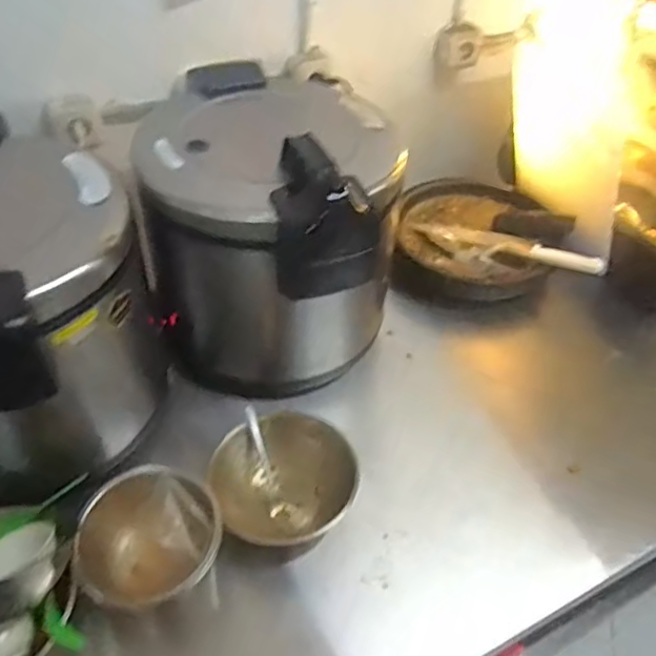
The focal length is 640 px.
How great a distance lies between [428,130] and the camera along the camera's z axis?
56.00 inches

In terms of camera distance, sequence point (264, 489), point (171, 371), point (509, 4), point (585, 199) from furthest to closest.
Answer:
point (509, 4) > point (585, 199) > point (171, 371) > point (264, 489)

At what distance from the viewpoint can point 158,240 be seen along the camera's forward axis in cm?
86.7

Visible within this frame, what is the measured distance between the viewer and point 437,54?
4.392 feet

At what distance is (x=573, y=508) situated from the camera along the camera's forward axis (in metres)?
0.882

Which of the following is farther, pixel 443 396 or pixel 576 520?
pixel 443 396

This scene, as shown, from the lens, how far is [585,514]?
0.878m

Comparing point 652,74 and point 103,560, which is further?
point 652,74

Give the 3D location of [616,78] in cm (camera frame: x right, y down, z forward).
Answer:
(48.9, -42.3, 108.9)

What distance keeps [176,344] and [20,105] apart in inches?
19.22

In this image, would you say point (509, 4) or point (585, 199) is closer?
point (585, 199)

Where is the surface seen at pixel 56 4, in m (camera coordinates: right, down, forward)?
(-0.425, -0.506, 1.005)

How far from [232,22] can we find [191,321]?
560mm

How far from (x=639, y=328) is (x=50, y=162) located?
102.1 centimetres

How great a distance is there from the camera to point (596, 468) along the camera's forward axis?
0.925 meters

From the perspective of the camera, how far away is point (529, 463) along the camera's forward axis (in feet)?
2.990

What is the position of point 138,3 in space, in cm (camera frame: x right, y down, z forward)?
(-31.3, -53.4, 105.8)

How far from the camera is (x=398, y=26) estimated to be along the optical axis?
4.201 feet

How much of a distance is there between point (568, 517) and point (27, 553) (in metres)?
0.675

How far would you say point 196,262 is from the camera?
0.891 meters

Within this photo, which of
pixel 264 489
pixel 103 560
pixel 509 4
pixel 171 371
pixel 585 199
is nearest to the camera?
pixel 103 560

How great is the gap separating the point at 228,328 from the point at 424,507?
380 millimetres

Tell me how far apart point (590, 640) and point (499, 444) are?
0.911 metres
